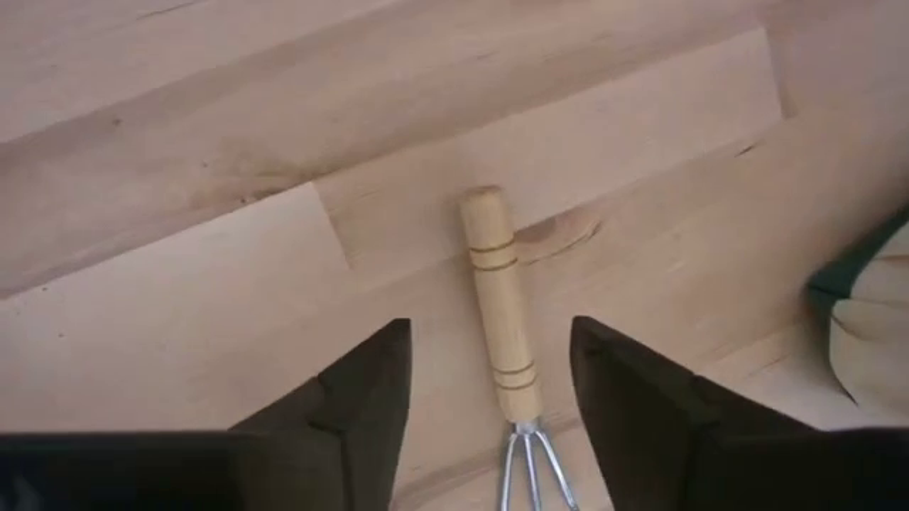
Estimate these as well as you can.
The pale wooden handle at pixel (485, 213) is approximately 1.6 cm in width.
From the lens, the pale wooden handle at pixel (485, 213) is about 15.8 cm away.
